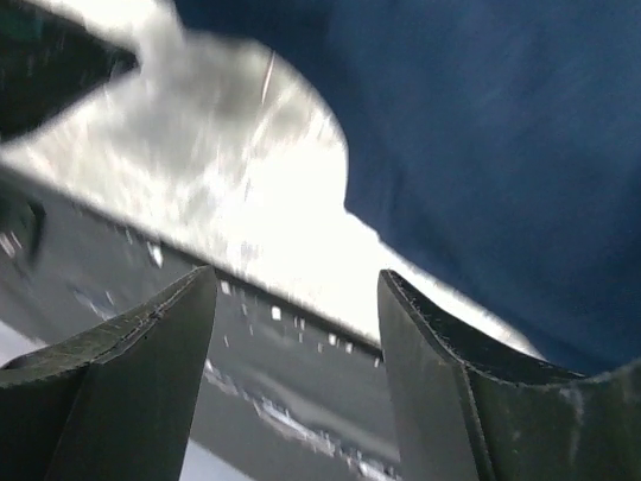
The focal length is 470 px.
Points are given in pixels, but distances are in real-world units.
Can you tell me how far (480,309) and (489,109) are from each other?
4.14 inches

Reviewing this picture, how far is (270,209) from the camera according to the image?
279mm

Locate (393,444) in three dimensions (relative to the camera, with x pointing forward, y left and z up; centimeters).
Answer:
(26.4, -4.1, -11.3)

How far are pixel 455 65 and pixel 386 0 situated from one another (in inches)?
1.47

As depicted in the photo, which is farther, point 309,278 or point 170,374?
point 309,278

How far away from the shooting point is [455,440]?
69 millimetres

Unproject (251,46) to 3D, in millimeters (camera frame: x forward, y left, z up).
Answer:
(267, 41, 113)

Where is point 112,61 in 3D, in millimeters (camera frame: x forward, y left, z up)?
(214, 99, 85)

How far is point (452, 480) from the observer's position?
0.073 metres

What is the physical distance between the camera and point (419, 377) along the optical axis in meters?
0.092

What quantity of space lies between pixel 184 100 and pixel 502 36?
198 millimetres

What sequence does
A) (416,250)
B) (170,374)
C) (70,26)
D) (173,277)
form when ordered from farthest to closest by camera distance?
(173,277), (416,250), (70,26), (170,374)

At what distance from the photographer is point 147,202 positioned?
0.317 meters

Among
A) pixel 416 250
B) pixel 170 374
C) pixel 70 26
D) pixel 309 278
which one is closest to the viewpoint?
pixel 170 374

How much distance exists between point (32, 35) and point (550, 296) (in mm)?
237

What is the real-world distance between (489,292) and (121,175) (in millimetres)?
255

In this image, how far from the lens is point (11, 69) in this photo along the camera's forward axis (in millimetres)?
182

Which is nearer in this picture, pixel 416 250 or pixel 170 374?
pixel 170 374

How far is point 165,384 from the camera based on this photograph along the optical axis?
100 mm

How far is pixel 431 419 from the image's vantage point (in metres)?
0.083

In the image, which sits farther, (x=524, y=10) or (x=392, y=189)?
(x=392, y=189)

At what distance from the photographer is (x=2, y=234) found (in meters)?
0.377

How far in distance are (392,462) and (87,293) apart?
24.8 centimetres
